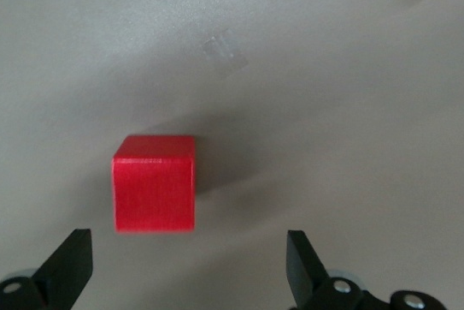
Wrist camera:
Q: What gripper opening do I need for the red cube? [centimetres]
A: 5.0 cm
